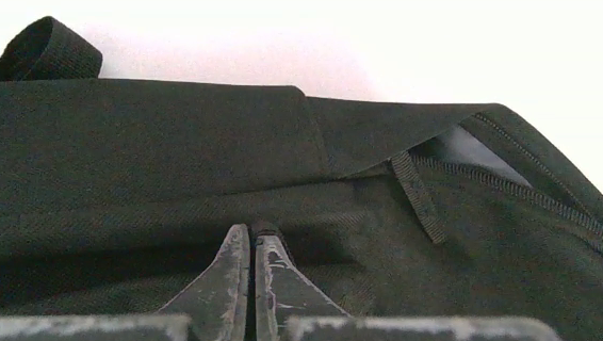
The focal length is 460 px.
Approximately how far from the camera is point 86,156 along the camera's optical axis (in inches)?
6.28

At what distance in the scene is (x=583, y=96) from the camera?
1.001 ft

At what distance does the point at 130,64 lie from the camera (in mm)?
204

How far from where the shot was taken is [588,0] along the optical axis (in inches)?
11.80

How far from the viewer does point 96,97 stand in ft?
0.550

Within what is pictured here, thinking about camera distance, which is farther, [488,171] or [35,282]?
[488,171]

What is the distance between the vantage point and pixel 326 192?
185 mm

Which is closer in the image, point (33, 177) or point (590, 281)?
point (33, 177)

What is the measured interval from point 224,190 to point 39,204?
6.5cm

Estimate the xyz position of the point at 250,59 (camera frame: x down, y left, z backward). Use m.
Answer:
(-0.055, 0.025, -0.225)

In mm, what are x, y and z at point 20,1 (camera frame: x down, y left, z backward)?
(-72, 119, -185)

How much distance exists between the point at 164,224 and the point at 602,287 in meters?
0.183

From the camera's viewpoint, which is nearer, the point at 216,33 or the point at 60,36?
the point at 60,36

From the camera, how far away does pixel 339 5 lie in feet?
0.785

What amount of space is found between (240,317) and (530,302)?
172 mm

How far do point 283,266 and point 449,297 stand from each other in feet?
0.412

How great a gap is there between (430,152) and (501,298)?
0.234 ft

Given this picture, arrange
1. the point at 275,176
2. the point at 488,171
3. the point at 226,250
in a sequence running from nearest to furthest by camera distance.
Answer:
the point at 226,250, the point at 275,176, the point at 488,171

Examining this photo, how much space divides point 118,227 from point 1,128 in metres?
0.055

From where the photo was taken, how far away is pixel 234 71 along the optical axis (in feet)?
0.730

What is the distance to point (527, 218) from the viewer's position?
8.27 inches

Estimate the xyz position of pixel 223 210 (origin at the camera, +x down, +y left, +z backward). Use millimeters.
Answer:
(15, 29, -166)

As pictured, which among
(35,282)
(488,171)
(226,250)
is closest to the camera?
(226,250)
